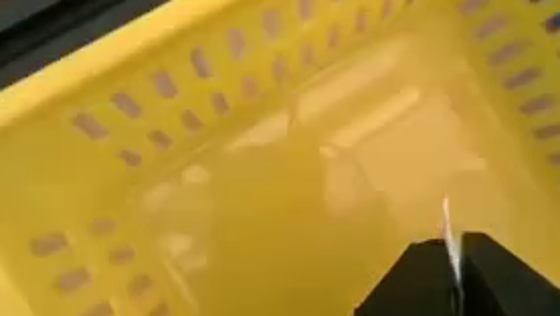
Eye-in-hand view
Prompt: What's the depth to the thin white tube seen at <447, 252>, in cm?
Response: Roughly 9.5cm.

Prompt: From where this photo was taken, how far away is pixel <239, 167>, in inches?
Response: 5.9in or so.

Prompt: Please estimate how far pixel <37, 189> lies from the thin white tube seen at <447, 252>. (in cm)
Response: Straight line: 6.7cm.

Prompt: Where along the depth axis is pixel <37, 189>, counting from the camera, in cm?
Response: 11.5cm, roughly.

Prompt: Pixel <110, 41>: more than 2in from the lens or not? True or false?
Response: True

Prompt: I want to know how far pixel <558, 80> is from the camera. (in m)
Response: Roughly 0.133m.

